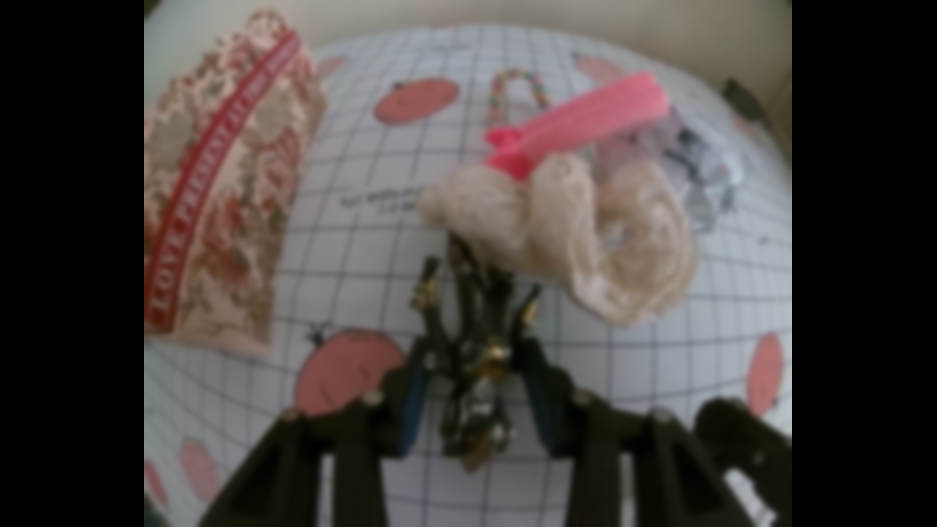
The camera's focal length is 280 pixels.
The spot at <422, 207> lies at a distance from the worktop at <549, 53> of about 26.6 cm.
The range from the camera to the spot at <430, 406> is 11.7 cm.
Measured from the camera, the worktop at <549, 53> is 23.0 cm away.
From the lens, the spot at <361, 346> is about 12.8 cm away.
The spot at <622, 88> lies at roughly 9.7 cm from the camera.
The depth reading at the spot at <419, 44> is 24.6 cm.
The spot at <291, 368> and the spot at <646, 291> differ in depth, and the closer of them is the spot at <646, 291>.
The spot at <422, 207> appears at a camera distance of 10.5 cm.
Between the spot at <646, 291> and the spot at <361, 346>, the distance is 12.9 cm.
